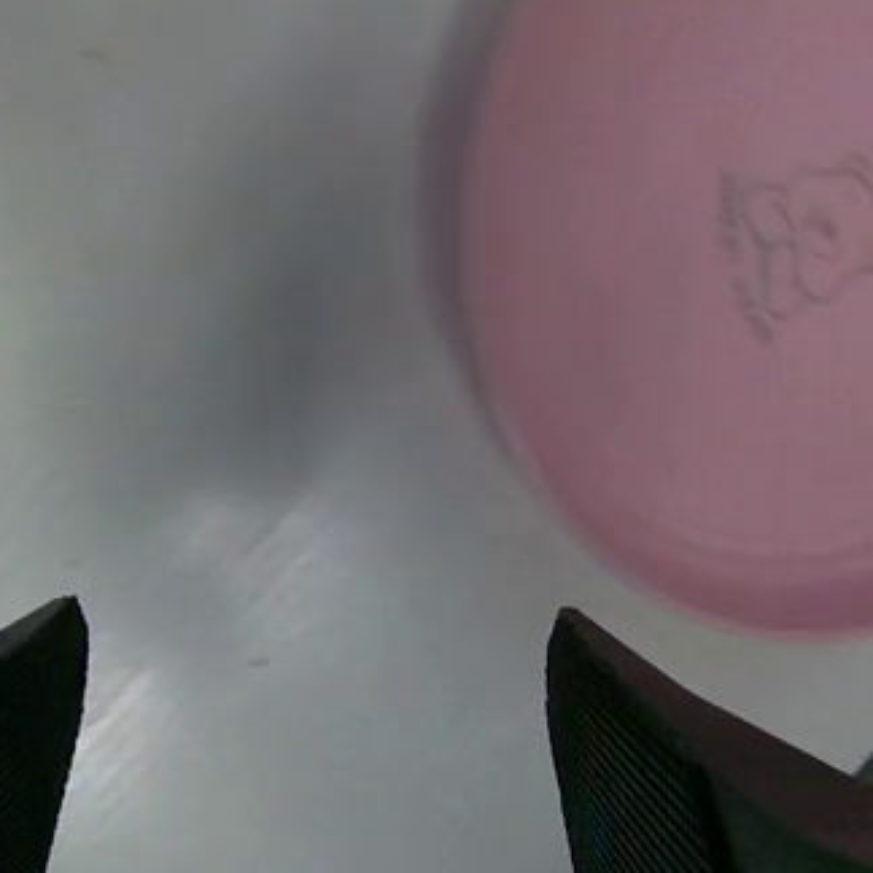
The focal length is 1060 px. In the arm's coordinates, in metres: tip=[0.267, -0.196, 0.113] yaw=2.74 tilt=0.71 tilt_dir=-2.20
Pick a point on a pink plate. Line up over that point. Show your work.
Pink plate: at (844, 168)
Spot straight below the gripper: (247, 491)
Offset right in the image ~ 0.146 m
Offset up in the image ~ 0.077 m
Image right, in the arm's axes = (cos(yaw), sin(yaw)) = (cos(2.74), sin(2.74)) = (-0.920, 0.391)
Image up, in the arm's axes = (-sin(yaw), cos(yaw)) = (-0.391, -0.920)
Move = offset right * image right + offset up * image up = 0.146 * (-0.920, 0.391) + 0.077 * (-0.391, -0.920) = (-0.164, -0.014) m
Goal = tip + move = (0.267, -0.196) + (-0.164, -0.014) = (0.103, -0.210) m
Length of the move = sqrt((-0.164)**2 + (-0.014)**2) = 0.165 m
Lined up before moving (within 0.02 m)? 0.165 >= 0.02, so no
